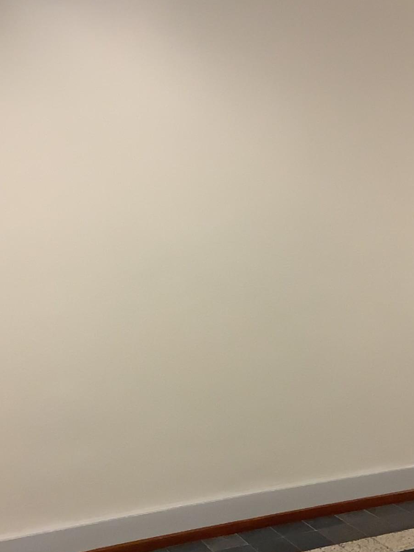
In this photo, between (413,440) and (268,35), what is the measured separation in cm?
244

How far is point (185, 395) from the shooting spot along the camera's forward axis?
12.4 feet

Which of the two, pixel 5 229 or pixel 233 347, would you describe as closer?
pixel 5 229

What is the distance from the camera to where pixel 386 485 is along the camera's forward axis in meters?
4.24

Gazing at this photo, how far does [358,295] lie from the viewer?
13.6 ft

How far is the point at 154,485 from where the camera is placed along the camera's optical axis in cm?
372

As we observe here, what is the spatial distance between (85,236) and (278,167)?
1109 millimetres

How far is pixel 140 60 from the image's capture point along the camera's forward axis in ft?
11.9

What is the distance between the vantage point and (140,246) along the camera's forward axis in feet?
12.0

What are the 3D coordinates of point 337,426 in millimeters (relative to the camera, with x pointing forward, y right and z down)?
(4127, 741, 854)

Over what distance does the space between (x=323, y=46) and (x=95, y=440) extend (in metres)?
2.39

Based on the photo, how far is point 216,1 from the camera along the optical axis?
3775 mm

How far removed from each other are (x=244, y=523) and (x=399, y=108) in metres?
2.46

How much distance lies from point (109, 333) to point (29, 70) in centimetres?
127

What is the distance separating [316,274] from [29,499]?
189 cm

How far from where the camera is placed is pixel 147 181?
12.0 feet

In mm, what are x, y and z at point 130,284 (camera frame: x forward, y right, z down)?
(3641, -379, 46)

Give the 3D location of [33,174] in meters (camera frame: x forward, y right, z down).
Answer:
(3.44, -0.80, -0.47)

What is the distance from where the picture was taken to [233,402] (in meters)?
3.88
